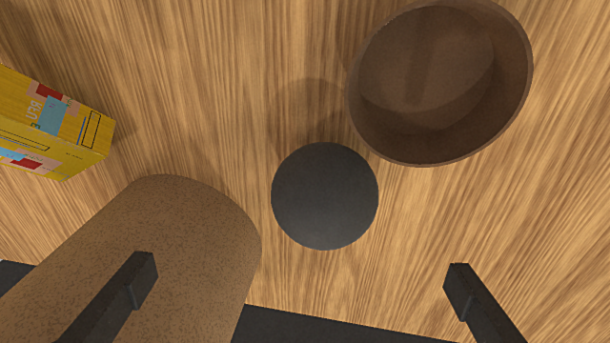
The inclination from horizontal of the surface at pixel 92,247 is 90 deg.
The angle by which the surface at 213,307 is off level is 90 deg.
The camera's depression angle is 55 deg.
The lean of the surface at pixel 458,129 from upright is 10 deg.
